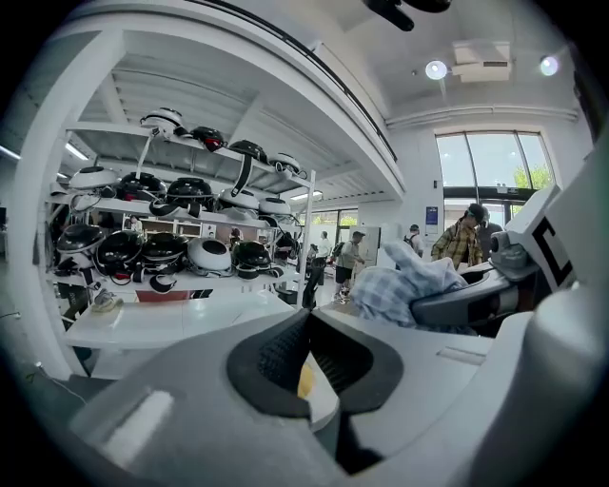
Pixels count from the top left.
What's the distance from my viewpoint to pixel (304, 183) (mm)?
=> It's roughly 1189 millimetres from the lens.
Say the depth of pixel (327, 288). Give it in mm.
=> Its depth is about 3723 millimetres.
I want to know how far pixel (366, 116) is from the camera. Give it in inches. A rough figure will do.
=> It's 83 inches away.
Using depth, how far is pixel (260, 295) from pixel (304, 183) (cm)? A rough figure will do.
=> Just about 125 centimetres.
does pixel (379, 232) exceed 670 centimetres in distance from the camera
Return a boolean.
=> false
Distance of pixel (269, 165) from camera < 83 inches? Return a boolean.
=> true
